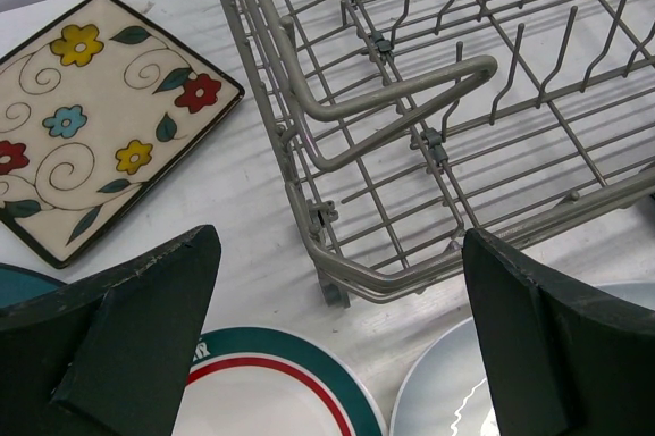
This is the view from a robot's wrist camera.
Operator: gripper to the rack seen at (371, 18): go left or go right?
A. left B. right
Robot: B
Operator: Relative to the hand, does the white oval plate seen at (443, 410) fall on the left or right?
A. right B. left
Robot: A
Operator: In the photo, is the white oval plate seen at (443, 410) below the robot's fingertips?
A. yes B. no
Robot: A
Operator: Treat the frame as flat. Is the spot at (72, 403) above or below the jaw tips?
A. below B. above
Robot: A
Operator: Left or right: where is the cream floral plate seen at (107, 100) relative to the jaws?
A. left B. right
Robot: A
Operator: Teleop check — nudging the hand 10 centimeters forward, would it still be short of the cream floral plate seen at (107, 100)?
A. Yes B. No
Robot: A
